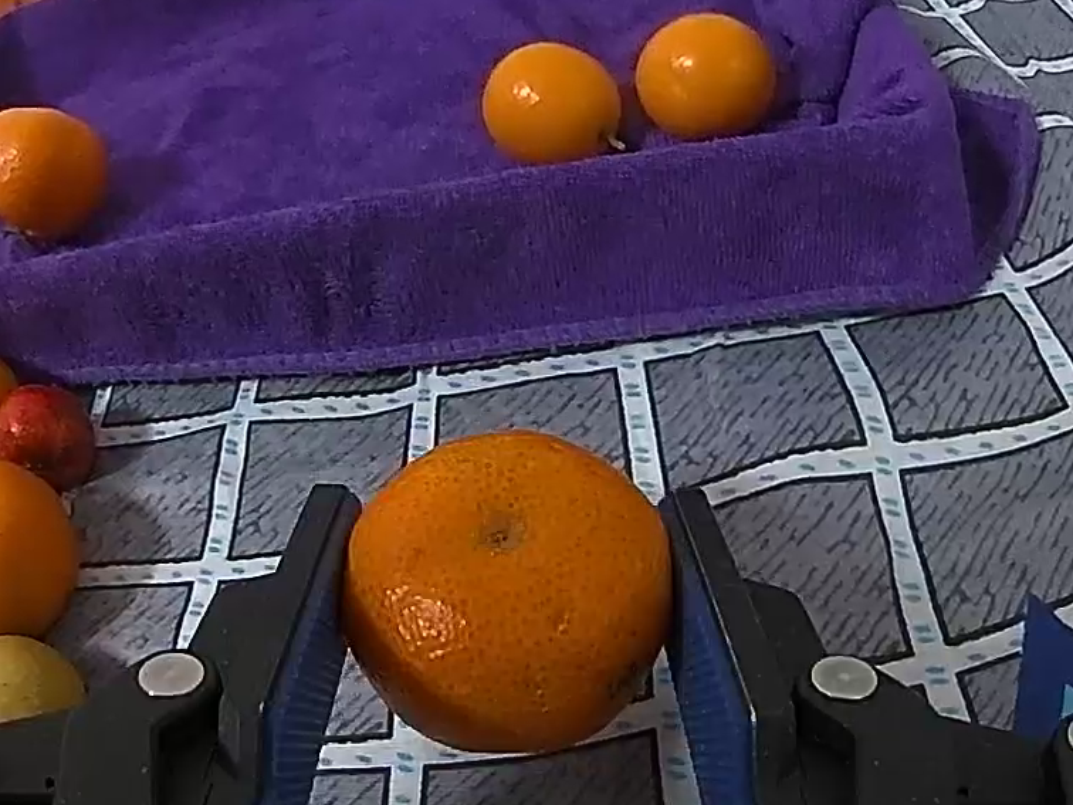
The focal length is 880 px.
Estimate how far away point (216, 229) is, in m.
0.173
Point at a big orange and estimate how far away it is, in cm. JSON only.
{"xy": [505, 588], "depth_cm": 9.3}
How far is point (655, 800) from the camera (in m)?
0.107
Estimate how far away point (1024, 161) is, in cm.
17.6
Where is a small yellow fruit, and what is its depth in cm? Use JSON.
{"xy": [14, 680], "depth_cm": 12.7}
